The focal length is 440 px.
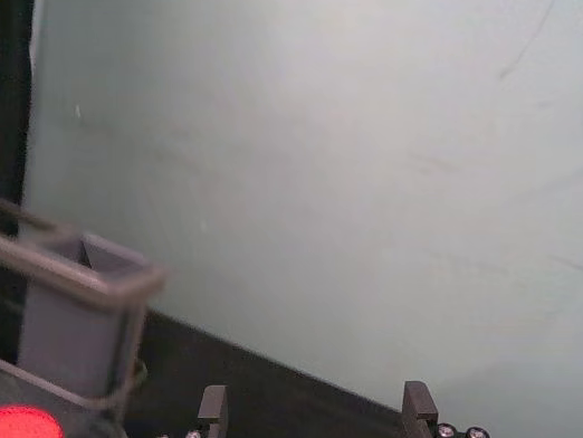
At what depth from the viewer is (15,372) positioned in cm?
28.3

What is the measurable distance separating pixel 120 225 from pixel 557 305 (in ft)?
2.660

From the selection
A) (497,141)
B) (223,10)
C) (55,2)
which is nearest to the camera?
(497,141)

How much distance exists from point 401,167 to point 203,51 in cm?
40.3

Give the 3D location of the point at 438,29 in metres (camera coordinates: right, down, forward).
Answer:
(0.228, -0.294, 0.694)

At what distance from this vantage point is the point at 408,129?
28.66 inches

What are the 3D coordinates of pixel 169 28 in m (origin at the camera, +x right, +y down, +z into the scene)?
(-0.221, -0.343, 0.799)

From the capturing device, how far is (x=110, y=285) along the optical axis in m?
0.251

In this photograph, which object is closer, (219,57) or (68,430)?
(68,430)

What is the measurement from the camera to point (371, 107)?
73.7 cm

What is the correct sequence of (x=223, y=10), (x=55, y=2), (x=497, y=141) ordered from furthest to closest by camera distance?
(x=55, y=2), (x=223, y=10), (x=497, y=141)

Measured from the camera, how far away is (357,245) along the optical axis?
2.554 feet

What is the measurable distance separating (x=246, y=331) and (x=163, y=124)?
42.8cm

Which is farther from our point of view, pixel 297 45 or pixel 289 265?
pixel 289 265

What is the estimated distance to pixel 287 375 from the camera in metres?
0.503

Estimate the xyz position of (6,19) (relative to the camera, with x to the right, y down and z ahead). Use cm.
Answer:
(-52.2, -36.5, 80.4)

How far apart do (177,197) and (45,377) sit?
58.6cm

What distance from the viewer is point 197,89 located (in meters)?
0.806

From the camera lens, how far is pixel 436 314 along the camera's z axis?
0.763m

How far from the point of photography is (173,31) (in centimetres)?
79.8

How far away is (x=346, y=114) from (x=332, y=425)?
0.496 metres

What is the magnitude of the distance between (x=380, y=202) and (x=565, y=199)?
11.13 inches

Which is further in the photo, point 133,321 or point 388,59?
point 388,59
